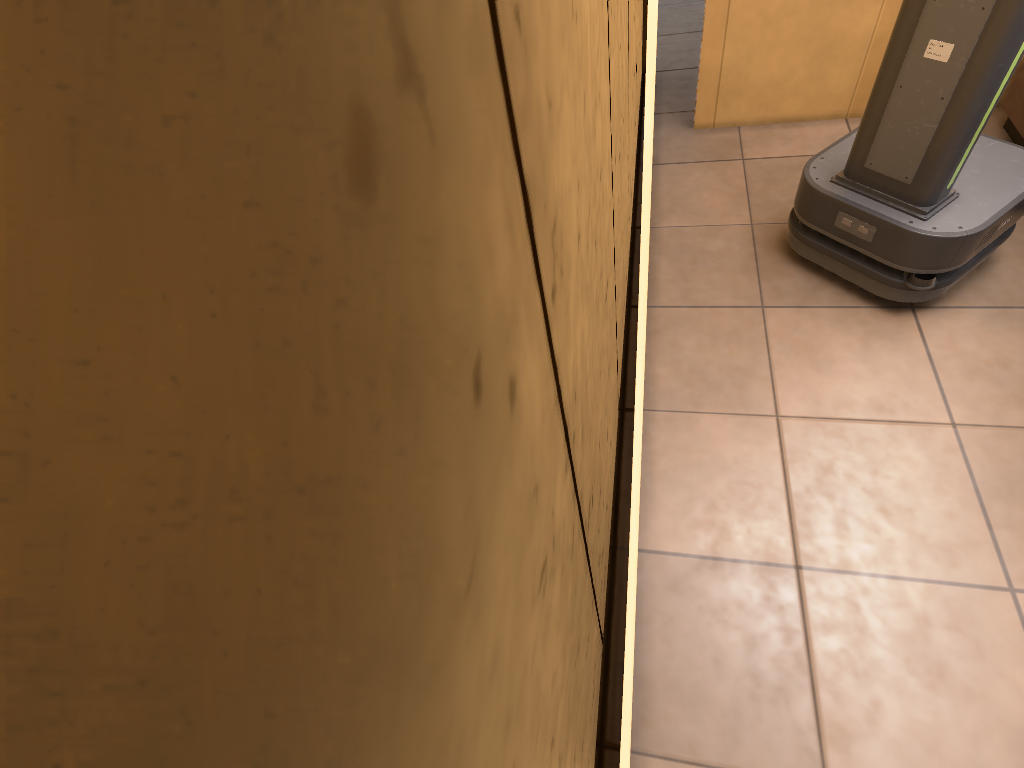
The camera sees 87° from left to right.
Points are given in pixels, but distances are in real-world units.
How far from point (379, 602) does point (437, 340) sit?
0.073 m

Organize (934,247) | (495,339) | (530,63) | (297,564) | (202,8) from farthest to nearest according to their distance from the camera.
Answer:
(934,247) → (530,63) → (495,339) → (297,564) → (202,8)

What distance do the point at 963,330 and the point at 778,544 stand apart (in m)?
0.768

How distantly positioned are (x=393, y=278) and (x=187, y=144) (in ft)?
0.202

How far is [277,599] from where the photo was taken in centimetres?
9.3

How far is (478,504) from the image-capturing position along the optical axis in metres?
0.208

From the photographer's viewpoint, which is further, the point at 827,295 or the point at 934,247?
the point at 827,295

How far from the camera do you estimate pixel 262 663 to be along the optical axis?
0.090 meters

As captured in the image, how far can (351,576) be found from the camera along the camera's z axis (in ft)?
0.385

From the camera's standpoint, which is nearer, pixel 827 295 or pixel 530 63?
pixel 530 63

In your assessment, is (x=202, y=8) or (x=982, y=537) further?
(x=982, y=537)

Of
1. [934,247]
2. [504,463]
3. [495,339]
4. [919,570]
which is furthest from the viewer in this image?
[934,247]

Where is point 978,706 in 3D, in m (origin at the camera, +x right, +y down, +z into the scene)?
(0.778, 0.538, 0.900)

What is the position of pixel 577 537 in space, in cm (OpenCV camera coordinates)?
(6.7, 15.7, 55.0)

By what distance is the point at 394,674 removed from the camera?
140 millimetres

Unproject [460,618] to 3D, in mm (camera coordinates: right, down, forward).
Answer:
(-18, 83, 192)

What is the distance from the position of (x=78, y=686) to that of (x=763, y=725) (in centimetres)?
114.4

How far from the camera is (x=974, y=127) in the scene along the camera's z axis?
1092 millimetres

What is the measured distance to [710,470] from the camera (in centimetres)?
122.9

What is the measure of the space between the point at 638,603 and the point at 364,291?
3.644 feet

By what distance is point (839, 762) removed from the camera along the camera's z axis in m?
0.888

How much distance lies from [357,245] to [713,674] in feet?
3.667

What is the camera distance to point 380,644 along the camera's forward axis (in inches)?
5.20
